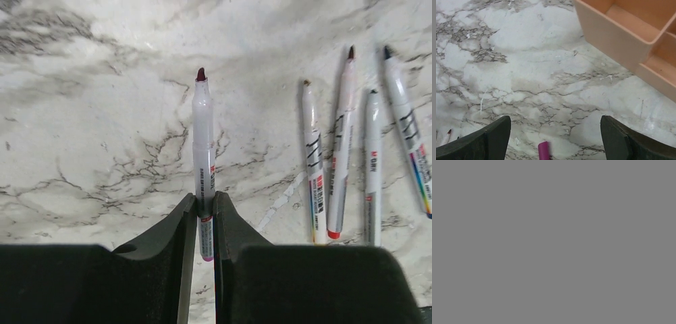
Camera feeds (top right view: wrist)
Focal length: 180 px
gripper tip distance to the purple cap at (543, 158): 94 millimetres
